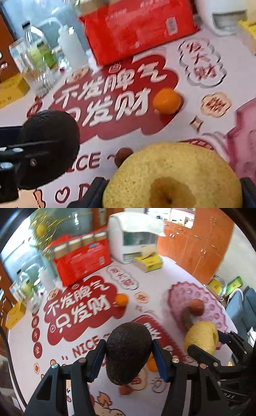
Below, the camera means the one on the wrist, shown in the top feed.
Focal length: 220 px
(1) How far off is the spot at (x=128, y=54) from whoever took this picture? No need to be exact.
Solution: The distance from the camera to the spot at (x=128, y=54) is 56 cm.
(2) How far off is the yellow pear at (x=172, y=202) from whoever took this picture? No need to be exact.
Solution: The distance from the camera to the yellow pear at (x=172, y=202) is 9 cm.
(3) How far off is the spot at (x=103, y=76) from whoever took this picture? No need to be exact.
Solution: The distance from the camera to the spot at (x=103, y=76) is 54 cm.
